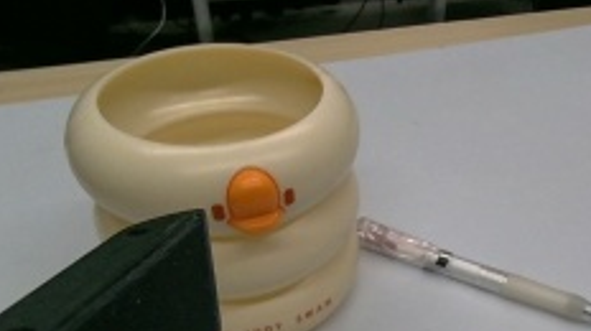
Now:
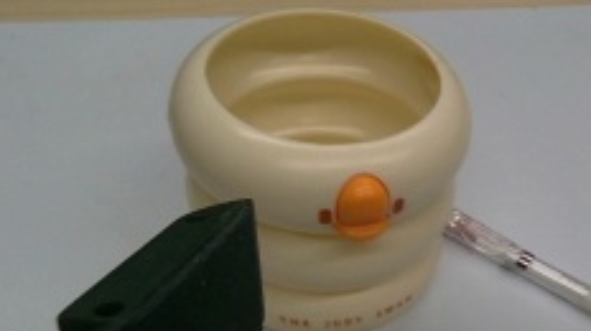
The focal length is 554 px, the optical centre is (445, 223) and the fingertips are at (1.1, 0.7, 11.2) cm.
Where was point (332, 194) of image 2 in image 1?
[221, 189]
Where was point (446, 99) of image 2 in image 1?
[330, 101]
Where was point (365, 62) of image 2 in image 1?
[259, 90]
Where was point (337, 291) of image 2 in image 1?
[251, 298]
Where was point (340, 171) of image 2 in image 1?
[228, 169]
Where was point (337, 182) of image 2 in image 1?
[225, 177]
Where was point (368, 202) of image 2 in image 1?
[256, 193]
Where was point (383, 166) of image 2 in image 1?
[270, 162]
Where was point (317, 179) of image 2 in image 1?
[206, 177]
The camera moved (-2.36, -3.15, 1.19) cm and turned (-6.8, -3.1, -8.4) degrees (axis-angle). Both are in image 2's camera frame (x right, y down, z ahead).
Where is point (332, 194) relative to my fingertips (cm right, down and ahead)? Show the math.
In image 1: (221, 189)
Lens distortion: small
Without the rotation = (221, 189) rotated by (6.8, 3.1, 8.4) degrees = (264, 93)
Parallax in y = 93 - 194 = -101 px
Pixels from centre = 93 - 223 = -130 px
Depth = (focal length * move down - pixels from centre * move ahead) / parallax = (554 * (-3.15) - (-130) * 1.19) / (-101) = (-1745.1 - (-154.7)) / (-101) = -1590.4 / (-101) = 15.7 cm
Right of the camera = (x - centre x) * depth / focal length = (332 - 445) * 15.7 / 554 = -3.2 cm
Down from the camera = (y - centre y) * depth / focal length = (194 - 223) * 15.7 / 554 = -0.8 cm
Offset = (right, down, depth) - fingertips = (-3.2, -0.8, 15.7) - (1.1, 0.7, 11.2) = (-4.3, -1.5, 4.5) cm
If I closed now, would that point be between the fingertips? no
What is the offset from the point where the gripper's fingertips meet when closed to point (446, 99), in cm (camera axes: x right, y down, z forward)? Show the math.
In image 1: (330, 101)
Lens distortion: small
Without the rotation = (330, 101) rotated by (6.8, 3.1, 8.4) degrees = (382, 18)
Parallax in y = 18 - 99 = -81 px
Pixels from centre = 18 - 223 = -205 px
Depth = (focal length * move down - pixels from centre * move ahead) / parallax = (554 * (-3.15) - (-205) * 1.19) / (-81) = (-1745.1 - (-243.95)) / (-81) = -1501.15 / (-81) = 18.5 cm
Right of the camera = (x - centre x) * depth / focal length = (446 - 445) * 18.5 / 554 = 0.0 cm
Down from the camera = (y - centre y) * depth / focal length = (99 - 223) * 18.5 / 554 = -4.1 cm
Offset = (right, down, depth) - fingertips = (0.0, -4.1, 18.5) - (1.1, 0.7, 11.2) = (-1.1, -4.8, 7.3) cm
If I closed now, would that point be between the fingertips? no
